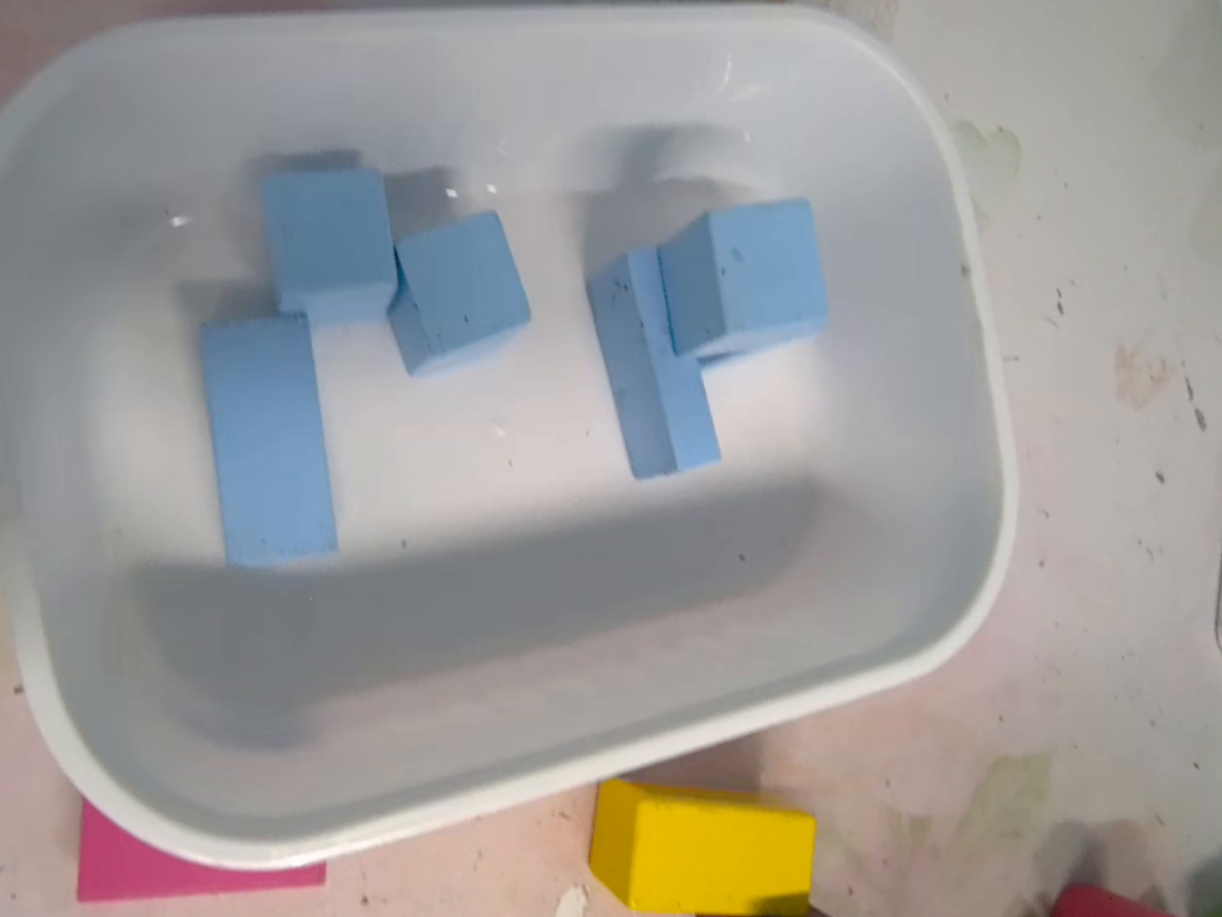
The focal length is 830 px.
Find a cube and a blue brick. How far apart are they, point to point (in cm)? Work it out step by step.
Cube: pixel (461, 307), depth ~ 22.0 cm
Blue brick: pixel (256, 353), depth ~ 21.8 cm
Difference in the image plane ~ 5.5 cm
Depth difference = 22.0 - 21.8 = 0.2 cm
Straight-line distance = sqrt(difference in the image plane**2 + depth difference**2) = sqrt(5.5**2 + 0.2**2) = 5.5 cm
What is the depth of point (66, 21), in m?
0.222
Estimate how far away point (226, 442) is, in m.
0.215
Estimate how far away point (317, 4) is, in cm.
24.2
